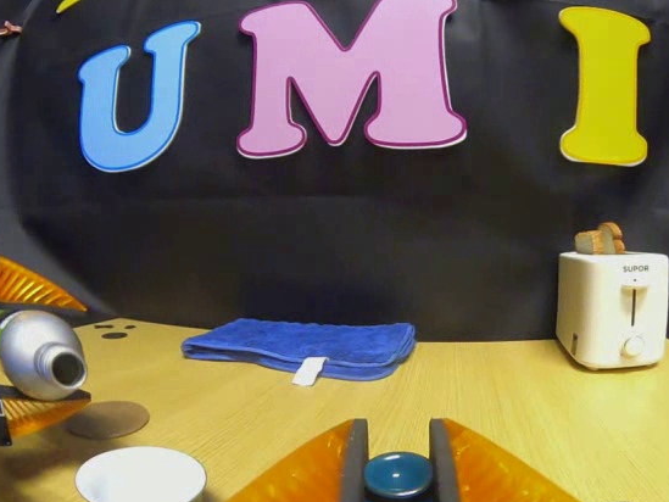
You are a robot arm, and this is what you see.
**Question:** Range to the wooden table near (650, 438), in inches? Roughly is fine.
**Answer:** I'd say 9 in.

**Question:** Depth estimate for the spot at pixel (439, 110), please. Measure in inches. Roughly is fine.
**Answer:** Roughly 22 in from the viewpoint.

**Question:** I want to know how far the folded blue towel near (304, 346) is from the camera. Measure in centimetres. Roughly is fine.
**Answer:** That's 60 cm.

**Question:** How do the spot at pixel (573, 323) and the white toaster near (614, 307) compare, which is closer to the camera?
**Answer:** It's the white toaster near (614, 307).

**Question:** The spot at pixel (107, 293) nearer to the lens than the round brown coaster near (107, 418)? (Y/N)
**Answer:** N

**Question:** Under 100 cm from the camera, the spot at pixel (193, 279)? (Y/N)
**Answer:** Y

